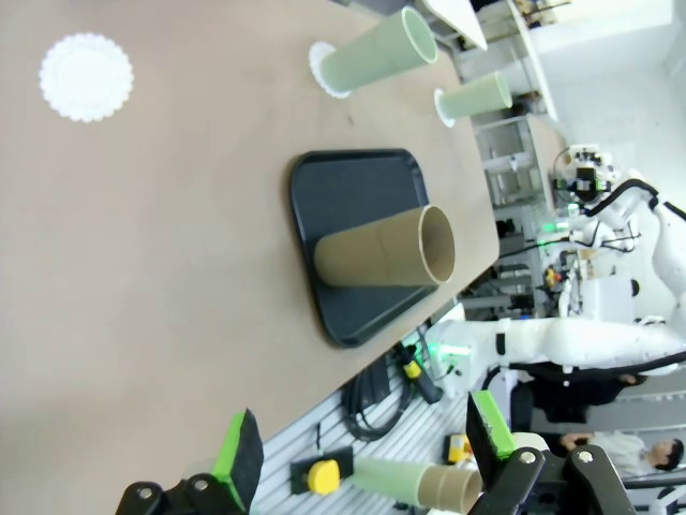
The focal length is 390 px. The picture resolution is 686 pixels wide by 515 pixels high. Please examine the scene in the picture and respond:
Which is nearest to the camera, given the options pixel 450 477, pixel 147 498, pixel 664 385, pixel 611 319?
pixel 147 498

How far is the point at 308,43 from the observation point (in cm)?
52.3

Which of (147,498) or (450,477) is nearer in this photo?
(147,498)

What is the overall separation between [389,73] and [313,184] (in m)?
0.192

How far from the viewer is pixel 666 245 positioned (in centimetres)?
69.9

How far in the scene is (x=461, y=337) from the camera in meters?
0.959

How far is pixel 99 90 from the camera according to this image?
11.46 inches

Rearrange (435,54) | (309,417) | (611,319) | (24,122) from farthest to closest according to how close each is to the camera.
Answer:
(611,319)
(309,417)
(435,54)
(24,122)

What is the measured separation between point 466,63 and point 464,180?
10.807ft

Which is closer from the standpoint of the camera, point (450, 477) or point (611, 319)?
point (450, 477)

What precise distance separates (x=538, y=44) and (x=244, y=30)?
144.77 inches

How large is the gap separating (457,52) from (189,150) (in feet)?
13.040

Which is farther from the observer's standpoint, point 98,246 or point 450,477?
point 450,477

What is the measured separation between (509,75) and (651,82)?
161.9 centimetres

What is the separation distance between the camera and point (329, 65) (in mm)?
525

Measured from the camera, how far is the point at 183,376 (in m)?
0.340

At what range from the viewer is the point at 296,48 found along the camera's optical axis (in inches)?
19.85

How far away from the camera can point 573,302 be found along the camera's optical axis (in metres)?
2.323

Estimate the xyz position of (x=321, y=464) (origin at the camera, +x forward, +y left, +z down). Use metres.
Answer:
(0.612, 0.037, 0.345)

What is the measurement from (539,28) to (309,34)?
3642 mm

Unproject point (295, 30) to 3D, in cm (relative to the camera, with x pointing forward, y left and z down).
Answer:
(50.5, 6.9, -34.4)

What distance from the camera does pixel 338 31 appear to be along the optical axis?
0.587 metres

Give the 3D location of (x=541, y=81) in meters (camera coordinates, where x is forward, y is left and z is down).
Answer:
(2.822, -1.731, -1.580)
